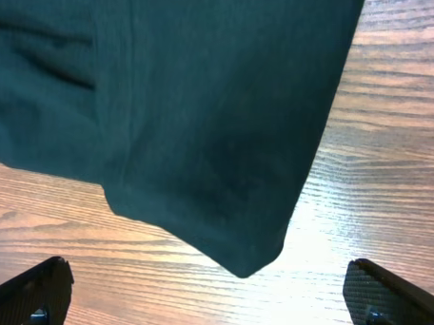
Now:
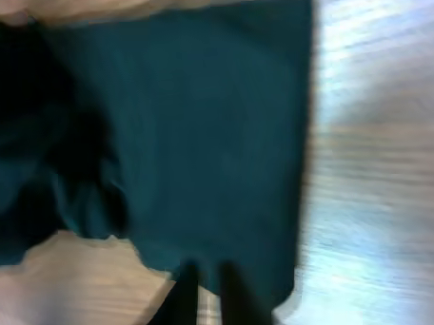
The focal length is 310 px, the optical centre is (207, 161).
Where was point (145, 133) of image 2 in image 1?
[96, 38]
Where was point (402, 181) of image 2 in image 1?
[388, 98]
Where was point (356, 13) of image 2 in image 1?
out of view
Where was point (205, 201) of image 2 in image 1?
[168, 123]
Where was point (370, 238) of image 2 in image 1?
[346, 162]
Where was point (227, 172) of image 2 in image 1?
[196, 87]
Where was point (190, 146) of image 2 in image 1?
[153, 56]
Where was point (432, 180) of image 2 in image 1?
[419, 96]
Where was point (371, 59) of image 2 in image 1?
out of view
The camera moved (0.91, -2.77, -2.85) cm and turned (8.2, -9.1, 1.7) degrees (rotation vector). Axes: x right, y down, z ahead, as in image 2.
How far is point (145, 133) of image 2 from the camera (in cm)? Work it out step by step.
In image 1: (96, 38)
Lens distortion: small
Without the rotation = (96, 38) rotated by (-8.2, 9.1, -1.7) degrees = (150, 93)
Disparity in y = 93 - 133 = -40 px
Pixels from centre = 93 - 161 = -68 px
Depth = (focal length * move down - pixels from centre * move ahead) / disparity = (310 * (-2.77) - (-68) * (-2.85)) / (-40) = (-858.7 - 193.8) / (-40) = -1052.5 / (-40) = 26.3 cm
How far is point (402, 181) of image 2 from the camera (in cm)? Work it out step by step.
In image 1: (388, 98)
Lens distortion: small
Without the rotation = (388, 98) rotated by (-8.2, 9.1, -1.7) degrees = (455, 132)
Disparity in x = 455 - 402 = 53 px
Pixels from centre = 455 - 207 = 248 px
Depth = (focal length * move right - pixels from centre * move ahead) / disparity = (310 * 0.91 - 248 * (-2.85)) / 53 = (282.1 - (-706.8)) / 53 = 988.9 / 53 = 18.7 cm
